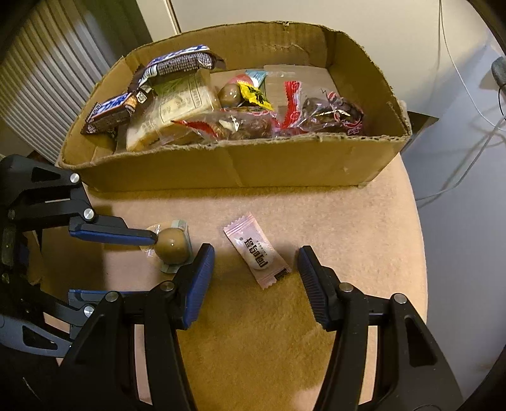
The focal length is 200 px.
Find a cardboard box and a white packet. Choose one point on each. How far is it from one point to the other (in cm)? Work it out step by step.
Cardboard box: at (313, 159), depth ≈ 9.4 cm
White packet: at (268, 266), depth ≈ 11.9 cm
Difference across the image ≈ 6.6 cm
Depth difference = 11.9 - 9.4 = 2.5 cm
Distance = √(difference across the image² + depth difference²) = √(6.6² + 2.5²) = 7.1 cm
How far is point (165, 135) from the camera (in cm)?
12.7
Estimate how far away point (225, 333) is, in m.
0.107
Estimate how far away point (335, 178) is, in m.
0.118
